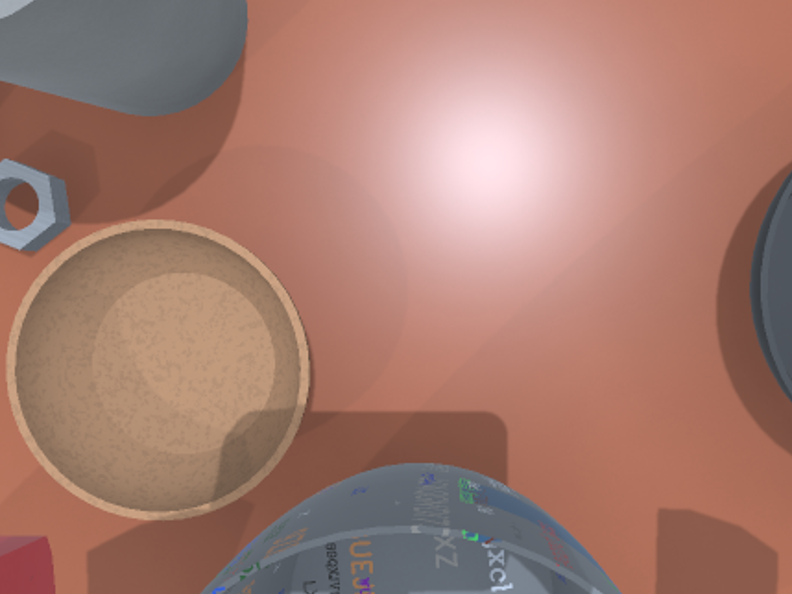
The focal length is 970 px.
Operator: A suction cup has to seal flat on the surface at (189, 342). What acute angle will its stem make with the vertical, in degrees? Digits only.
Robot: 0
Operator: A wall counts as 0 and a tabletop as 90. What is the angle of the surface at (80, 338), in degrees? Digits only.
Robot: 38
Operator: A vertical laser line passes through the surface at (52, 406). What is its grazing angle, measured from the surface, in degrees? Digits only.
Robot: 23
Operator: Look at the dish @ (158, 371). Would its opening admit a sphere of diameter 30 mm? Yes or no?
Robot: Yes
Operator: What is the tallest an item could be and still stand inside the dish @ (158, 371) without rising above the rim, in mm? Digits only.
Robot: 22
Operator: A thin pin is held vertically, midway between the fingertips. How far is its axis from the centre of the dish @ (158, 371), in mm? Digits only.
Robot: 76
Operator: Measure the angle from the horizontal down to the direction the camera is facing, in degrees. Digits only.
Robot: 87
